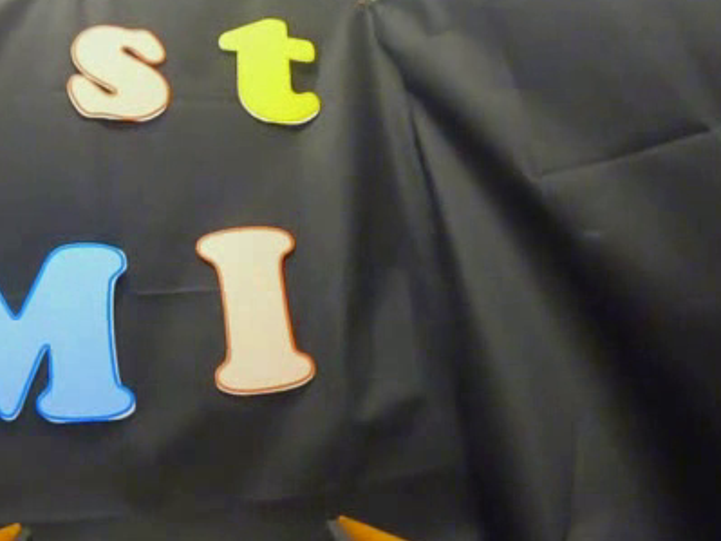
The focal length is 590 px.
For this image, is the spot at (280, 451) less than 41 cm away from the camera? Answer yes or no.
no
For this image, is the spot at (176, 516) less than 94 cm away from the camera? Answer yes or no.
yes
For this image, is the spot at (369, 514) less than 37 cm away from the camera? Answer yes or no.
no
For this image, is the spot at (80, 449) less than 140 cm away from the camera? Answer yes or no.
yes
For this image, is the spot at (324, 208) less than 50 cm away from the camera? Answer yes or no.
no
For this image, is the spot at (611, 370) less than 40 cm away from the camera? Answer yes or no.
no
